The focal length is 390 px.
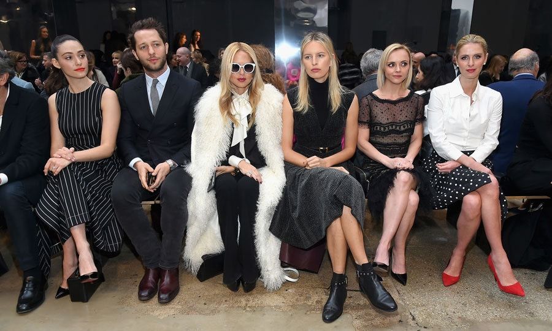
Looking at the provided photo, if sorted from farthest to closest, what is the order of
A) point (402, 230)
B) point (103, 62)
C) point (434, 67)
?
1. point (103, 62)
2. point (434, 67)
3. point (402, 230)

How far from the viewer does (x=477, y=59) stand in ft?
9.12

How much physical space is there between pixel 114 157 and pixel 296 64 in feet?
16.8

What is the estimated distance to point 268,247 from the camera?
8.50 feet

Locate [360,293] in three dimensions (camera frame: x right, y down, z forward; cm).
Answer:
(56, 85, 260)

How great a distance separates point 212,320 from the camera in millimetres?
2350

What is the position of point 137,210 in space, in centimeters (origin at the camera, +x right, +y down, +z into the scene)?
(-93, 30, 263)

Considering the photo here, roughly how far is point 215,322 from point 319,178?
1.09m

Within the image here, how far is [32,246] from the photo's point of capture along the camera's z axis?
2.60 meters

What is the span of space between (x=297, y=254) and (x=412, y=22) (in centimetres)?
721

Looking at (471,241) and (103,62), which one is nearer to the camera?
(471,241)

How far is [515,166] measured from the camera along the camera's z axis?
2.98m

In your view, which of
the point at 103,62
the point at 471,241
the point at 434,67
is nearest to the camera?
the point at 471,241

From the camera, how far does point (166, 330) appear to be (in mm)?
2279

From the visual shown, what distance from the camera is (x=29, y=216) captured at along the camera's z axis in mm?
2592

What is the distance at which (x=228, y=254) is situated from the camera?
2584 millimetres

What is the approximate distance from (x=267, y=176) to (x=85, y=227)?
1311mm

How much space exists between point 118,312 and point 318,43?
2.18 metres

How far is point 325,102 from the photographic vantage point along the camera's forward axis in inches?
112

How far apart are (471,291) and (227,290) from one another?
1.64 meters

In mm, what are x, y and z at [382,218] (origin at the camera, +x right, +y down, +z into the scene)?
(754, 376, 2771)

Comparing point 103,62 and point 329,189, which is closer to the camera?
point 329,189

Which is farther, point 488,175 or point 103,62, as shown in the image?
point 103,62
